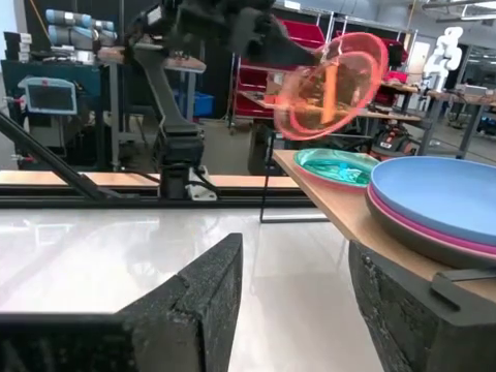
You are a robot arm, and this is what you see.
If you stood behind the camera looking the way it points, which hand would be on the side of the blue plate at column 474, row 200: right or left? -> right
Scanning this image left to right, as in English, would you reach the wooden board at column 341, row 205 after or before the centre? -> after
